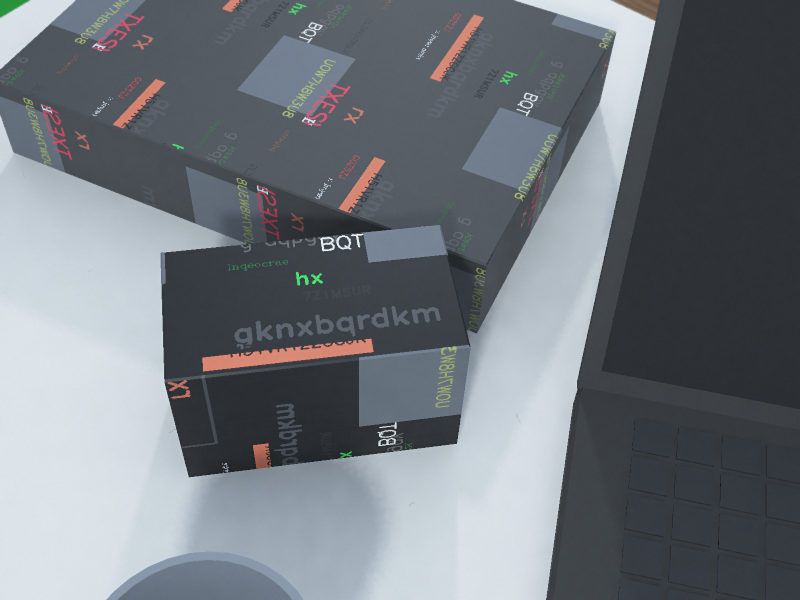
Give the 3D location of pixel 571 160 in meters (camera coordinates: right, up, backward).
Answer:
(0.094, 0.077, -0.588)

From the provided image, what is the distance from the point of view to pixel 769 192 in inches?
17.27

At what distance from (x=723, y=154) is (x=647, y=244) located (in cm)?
4.8

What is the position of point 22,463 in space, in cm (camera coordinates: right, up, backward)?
(-16.3, -7.1, -46.2)

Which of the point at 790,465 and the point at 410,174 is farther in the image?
the point at 410,174

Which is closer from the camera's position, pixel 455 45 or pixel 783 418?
pixel 783 418

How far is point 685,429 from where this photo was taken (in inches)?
18.43

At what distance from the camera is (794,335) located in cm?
45.7

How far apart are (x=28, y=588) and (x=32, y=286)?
157 mm

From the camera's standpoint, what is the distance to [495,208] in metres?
0.493

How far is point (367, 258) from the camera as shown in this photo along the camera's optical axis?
0.442m

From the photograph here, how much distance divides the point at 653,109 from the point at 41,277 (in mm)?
301

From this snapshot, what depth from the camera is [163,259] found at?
1.436 feet

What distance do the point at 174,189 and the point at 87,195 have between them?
5.7 centimetres

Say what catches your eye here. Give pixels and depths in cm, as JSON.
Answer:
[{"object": "box", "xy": [313, 349], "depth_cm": 41.2}]

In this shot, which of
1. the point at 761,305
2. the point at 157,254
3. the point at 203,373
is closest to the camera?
the point at 203,373

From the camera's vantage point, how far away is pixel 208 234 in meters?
0.546

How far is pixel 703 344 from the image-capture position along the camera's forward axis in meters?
0.465
